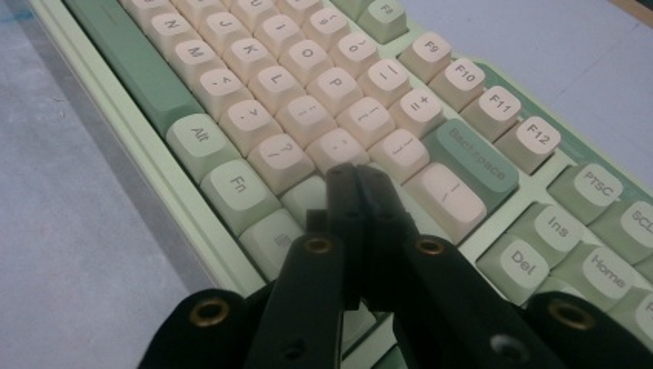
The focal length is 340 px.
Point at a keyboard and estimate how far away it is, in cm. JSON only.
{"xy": [253, 91], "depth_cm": 13.1}
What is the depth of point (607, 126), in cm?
20.2
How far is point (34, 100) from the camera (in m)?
0.141
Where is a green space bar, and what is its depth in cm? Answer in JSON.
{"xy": [167, 102], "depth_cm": 11.8}
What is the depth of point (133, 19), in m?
0.142
